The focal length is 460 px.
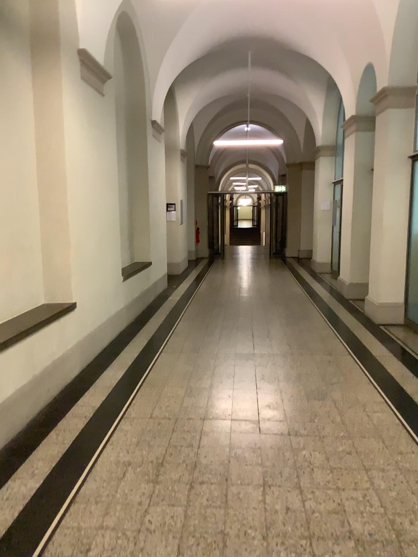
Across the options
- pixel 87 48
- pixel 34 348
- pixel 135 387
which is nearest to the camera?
pixel 34 348

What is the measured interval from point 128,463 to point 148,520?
54 centimetres

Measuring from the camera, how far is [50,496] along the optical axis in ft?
8.08

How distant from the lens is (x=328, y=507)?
237 centimetres

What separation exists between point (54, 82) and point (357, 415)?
374 centimetres

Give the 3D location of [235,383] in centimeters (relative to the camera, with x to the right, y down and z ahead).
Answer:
(24, 97, 405)

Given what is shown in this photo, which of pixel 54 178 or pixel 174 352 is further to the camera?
pixel 174 352

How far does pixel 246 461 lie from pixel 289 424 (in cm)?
59

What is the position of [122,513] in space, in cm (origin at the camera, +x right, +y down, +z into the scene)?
(-43, 121, 232)

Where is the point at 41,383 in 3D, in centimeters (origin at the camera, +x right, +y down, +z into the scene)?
(-130, 86, 362)

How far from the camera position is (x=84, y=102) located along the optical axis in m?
4.54

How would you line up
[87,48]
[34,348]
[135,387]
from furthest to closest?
[87,48] → [135,387] → [34,348]

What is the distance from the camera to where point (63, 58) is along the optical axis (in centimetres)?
415

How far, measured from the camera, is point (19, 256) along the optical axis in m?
3.76

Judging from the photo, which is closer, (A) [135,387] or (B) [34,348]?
(B) [34,348]

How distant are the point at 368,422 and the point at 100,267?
3015 millimetres

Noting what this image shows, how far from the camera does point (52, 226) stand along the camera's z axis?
4.18m

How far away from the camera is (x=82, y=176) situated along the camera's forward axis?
4492mm

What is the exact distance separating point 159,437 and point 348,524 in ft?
4.35

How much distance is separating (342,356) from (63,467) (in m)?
2.98

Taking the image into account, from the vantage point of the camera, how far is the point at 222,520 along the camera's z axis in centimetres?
227

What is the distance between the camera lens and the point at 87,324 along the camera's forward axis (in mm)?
4598
